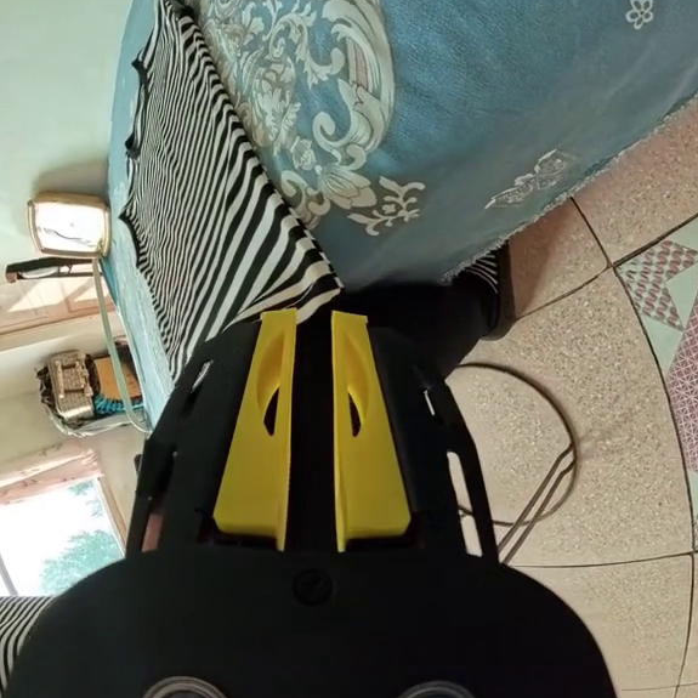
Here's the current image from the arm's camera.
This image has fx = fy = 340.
| 3D dist point <85, 372> to point <359, 493> | 2646 millimeters |
| point <375, 274> vs point <85, 372> nearer | Point <375, 274> |
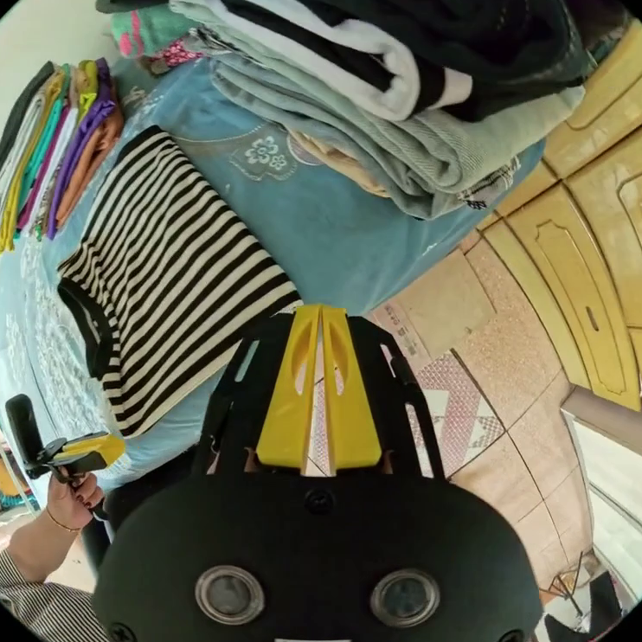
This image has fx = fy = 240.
| 3D dist point <348, 508> to point <154, 446> | 337 millimeters |
| point <121, 286> vs point <492, 362> nearer | Point <121, 286> |
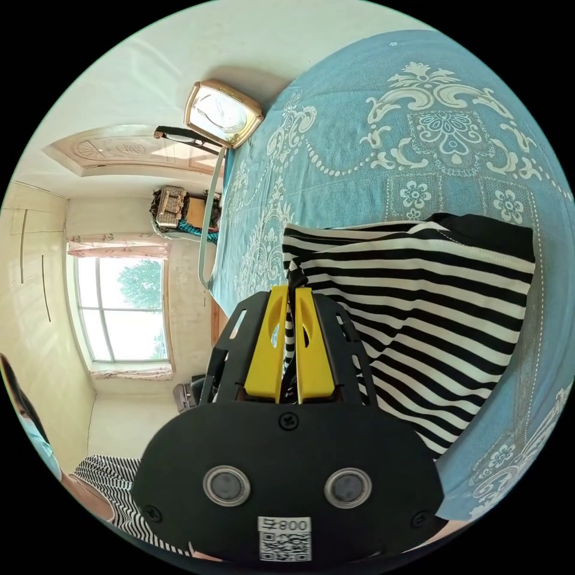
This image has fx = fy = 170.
| 3D dist point <151, 267> to point <238, 143> | 2624 millimeters |
| point <238, 143> vs point <177, 179> nearer | Point <238, 143> |
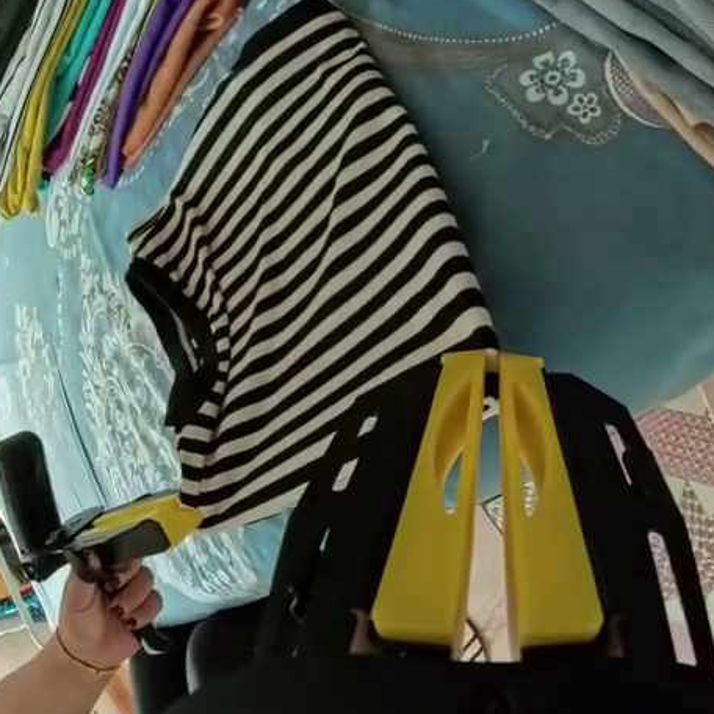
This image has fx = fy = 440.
| 3D dist point <124, 309> to point <320, 83> | 326 millimeters |
| point <517, 190> vs point <124, 309> nearer | Point <517, 190> |
